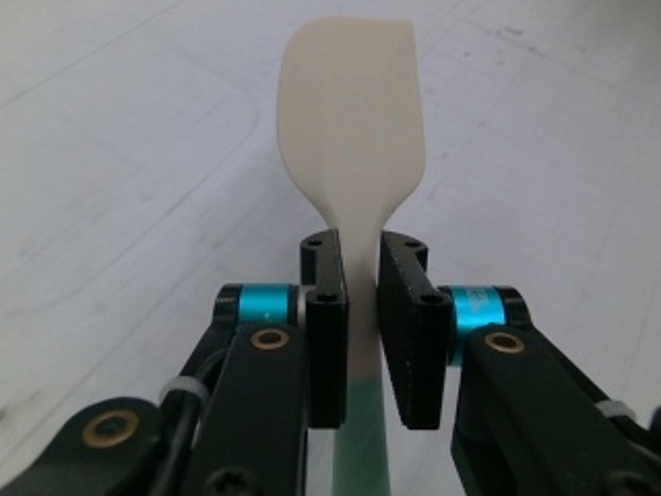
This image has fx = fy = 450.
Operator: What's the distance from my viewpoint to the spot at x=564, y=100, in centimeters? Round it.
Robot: 25 cm, roughly.
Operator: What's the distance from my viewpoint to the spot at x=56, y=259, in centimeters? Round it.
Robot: 16 cm, roughly.
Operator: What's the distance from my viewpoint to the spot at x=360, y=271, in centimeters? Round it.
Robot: 10 cm, roughly.
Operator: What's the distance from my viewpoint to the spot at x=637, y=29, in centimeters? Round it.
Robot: 30 cm, roughly.
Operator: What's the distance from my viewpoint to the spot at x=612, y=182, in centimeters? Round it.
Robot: 22 cm, roughly.
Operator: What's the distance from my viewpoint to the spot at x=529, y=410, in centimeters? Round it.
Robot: 5 cm, roughly.
